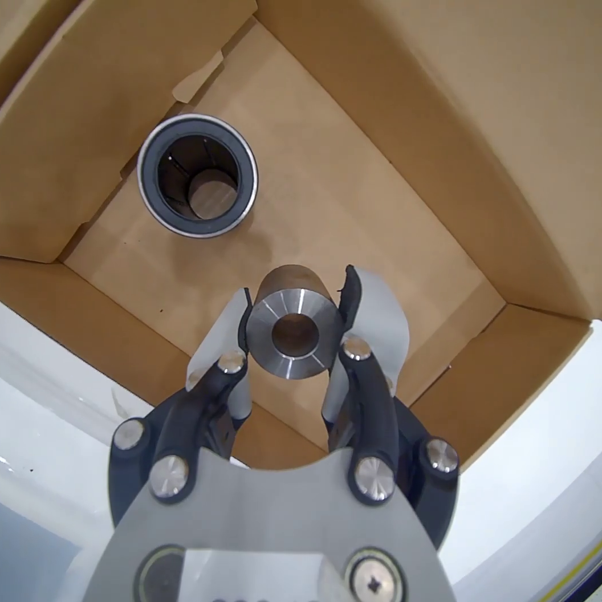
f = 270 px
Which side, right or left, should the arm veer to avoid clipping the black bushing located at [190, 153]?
right
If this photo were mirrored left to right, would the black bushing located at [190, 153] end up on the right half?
yes
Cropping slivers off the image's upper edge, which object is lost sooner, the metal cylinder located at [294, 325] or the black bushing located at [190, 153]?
the black bushing
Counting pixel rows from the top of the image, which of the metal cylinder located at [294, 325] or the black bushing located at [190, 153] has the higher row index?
the metal cylinder
